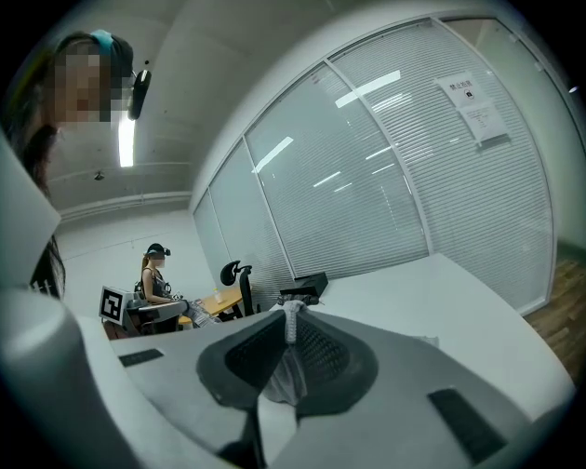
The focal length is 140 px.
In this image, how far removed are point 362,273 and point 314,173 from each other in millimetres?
768

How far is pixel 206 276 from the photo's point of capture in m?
2.372

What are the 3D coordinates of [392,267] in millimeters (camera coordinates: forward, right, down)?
(687, 567, 186)

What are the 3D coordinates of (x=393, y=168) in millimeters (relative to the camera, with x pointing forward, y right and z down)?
(663, 576, -379)

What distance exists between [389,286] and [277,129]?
1.376m

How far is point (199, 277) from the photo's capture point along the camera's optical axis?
2.281 meters

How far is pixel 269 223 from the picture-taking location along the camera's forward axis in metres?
1.309

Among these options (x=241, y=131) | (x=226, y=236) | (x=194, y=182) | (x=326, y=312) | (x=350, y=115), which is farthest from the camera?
(x=194, y=182)

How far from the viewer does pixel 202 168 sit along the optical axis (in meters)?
1.948

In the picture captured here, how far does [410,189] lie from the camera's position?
2.067 feet

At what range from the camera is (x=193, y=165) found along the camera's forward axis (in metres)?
2.131

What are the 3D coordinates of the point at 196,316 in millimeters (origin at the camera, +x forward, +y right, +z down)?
(245, -210, 179)

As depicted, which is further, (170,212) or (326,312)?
(170,212)

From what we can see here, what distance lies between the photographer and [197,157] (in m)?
2.013

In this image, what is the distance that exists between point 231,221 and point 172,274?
5.387 ft

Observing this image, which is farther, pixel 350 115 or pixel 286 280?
pixel 286 280

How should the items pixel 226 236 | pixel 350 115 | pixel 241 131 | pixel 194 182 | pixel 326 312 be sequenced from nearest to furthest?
pixel 326 312, pixel 350 115, pixel 241 131, pixel 226 236, pixel 194 182

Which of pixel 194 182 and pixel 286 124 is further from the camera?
pixel 194 182

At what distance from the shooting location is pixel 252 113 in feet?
3.876

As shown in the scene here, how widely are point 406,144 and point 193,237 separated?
127.84 inches

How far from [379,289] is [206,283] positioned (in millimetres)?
2777

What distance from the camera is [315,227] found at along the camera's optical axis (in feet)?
3.374

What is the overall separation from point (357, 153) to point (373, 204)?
1.099 ft
